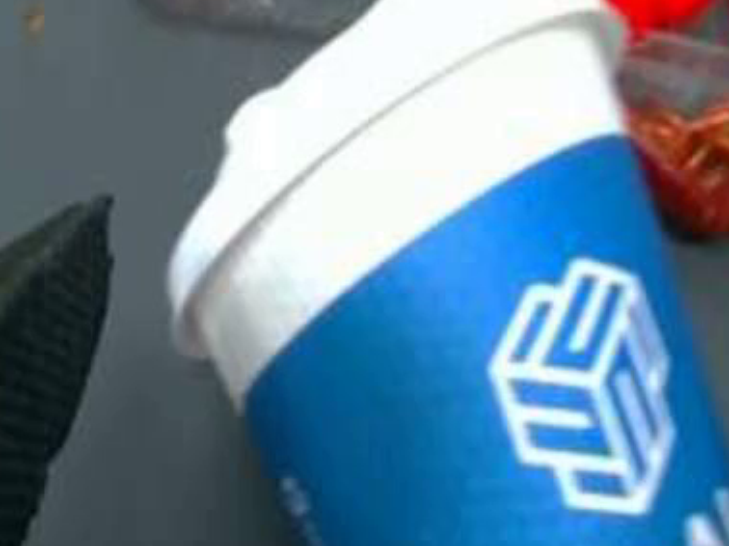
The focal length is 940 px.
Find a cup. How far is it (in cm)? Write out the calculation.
Pixel: (425, 288)
Edges: (285, 503), (702, 377)
Apparent size = sqrt((702 - 285)^2 + (503 - 377)^2) = 436 px
Actual size ≈ 6.8 cm
Distance from the camera = focal length * actual size / apparent size = 940 * 6.8 / 436 = 14.7 cm
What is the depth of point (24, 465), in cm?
10.1
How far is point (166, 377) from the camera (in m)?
0.195
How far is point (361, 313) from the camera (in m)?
0.137
